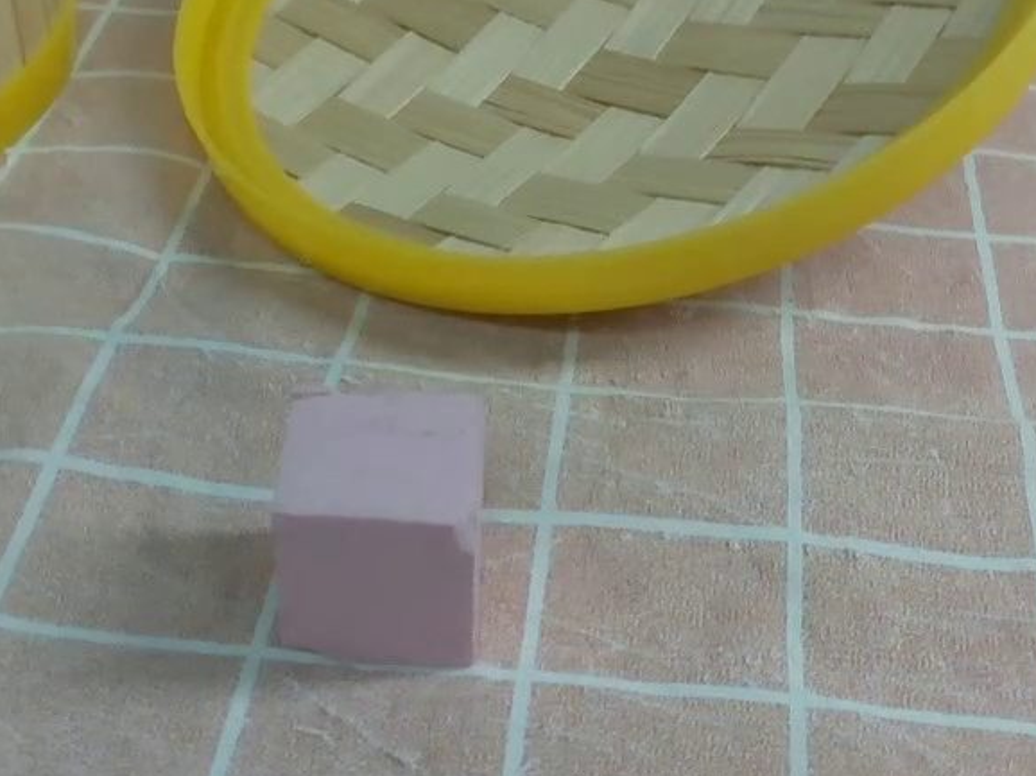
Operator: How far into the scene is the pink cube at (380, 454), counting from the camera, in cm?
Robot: roughly 27.3 cm
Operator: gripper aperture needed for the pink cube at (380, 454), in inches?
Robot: roughly 1.3 in
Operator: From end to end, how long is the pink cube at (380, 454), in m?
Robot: roughly 0.046 m
